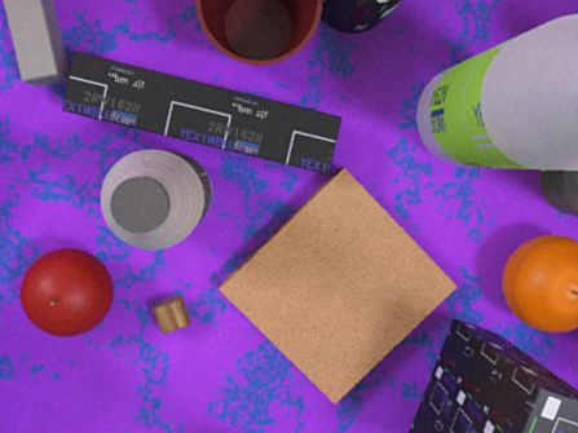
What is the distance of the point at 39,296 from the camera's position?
1.547ft

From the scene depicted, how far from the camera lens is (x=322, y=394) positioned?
0.544m

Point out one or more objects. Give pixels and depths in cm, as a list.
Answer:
- block [172, 314]: 51.3 cm
- box [201, 113]: 47.9 cm
- bottle [155, 198]: 37.3 cm

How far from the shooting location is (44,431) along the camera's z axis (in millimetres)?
536

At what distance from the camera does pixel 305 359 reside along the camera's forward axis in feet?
1.702

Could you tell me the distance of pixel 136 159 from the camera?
40.9 centimetres

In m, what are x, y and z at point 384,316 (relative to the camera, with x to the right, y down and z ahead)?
(0.071, 0.074, 0.519)

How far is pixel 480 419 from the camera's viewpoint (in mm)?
434

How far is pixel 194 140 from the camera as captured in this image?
480mm

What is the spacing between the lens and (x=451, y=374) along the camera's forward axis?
506mm
